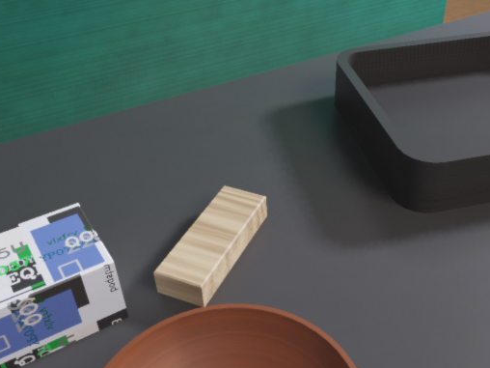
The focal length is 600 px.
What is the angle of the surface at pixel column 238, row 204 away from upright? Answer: 90 deg
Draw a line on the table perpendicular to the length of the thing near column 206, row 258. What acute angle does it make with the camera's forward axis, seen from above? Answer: 64 deg
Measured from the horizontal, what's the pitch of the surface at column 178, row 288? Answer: 90 deg
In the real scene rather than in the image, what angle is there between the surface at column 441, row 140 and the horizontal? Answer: 0 deg
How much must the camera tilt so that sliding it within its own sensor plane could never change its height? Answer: 52 deg
